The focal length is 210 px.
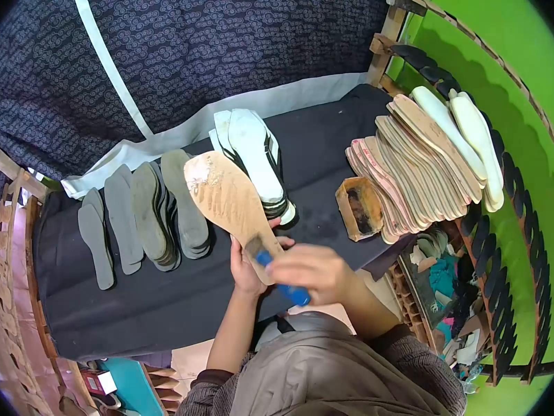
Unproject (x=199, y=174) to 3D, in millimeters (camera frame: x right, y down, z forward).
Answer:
(-117, -50, 306)

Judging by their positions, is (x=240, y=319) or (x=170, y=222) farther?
(x=170, y=222)

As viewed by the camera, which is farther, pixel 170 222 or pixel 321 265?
pixel 170 222

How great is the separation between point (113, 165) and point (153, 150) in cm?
17.4

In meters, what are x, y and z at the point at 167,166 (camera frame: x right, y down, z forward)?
(-0.255, -0.096, 0.443)

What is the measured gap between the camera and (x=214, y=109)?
650 millimetres

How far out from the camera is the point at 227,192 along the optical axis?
31.6cm

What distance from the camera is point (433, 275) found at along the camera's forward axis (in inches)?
25.85

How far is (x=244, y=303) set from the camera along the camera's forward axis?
0.329m

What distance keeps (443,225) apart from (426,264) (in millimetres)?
223

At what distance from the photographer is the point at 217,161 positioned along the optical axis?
0.314 metres

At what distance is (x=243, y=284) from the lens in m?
0.323

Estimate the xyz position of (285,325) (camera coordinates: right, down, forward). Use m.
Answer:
(0.019, 0.261, 0.421)

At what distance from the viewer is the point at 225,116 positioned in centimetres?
47.1

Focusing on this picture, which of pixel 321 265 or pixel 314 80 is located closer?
pixel 321 265

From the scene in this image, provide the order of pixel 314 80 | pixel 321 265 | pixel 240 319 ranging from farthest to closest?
1. pixel 314 80
2. pixel 240 319
3. pixel 321 265

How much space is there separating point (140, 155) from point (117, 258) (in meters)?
0.393

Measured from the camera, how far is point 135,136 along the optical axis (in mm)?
534

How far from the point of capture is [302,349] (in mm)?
252

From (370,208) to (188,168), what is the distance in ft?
1.241

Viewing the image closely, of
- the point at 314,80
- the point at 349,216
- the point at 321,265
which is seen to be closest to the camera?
the point at 321,265

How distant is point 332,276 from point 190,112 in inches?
24.94

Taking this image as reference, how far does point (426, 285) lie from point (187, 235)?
0.849m
